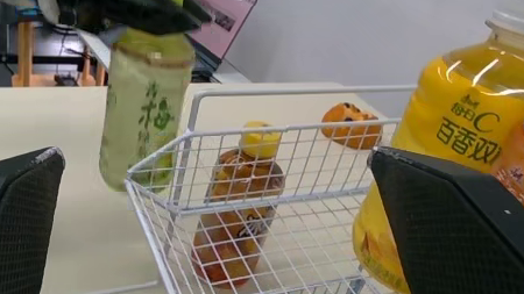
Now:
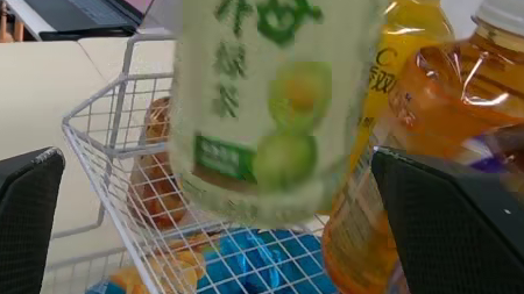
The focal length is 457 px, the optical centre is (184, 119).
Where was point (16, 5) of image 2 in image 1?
[98, 49]
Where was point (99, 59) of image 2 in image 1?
hidden
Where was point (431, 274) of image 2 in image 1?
on the gripper
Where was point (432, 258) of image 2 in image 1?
on the gripper
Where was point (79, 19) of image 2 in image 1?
hidden
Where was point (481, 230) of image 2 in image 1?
on the gripper
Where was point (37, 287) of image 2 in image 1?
on the gripper
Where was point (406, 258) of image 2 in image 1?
on the gripper
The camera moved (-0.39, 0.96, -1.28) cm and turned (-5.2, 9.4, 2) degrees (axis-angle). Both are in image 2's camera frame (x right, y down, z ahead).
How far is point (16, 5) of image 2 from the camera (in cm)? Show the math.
Match in image 1: (98, 49)
Lens distortion: small
Without the rotation = (98, 49) rotated by (5.2, -9.4, -2) degrees = (11, 6)
Disparity in x = 11 − 16 = -5 px, too small to triangulate
Depth ≈ 109.7 cm
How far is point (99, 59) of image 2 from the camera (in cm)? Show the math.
Match in image 1: hidden, so can't triangulate
Depth ≈ 69.9 cm
